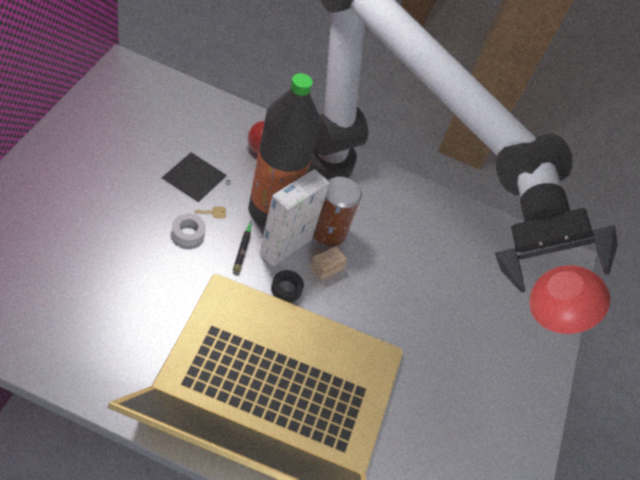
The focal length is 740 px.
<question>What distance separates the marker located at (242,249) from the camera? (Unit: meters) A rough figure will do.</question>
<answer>The depth is 1.3 metres.</answer>
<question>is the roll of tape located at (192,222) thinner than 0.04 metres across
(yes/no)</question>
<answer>no</answer>
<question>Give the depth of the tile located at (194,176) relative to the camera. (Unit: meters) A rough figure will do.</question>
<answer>About 1.3 metres from the camera.</answer>
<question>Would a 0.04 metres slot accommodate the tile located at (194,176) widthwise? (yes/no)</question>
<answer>no</answer>
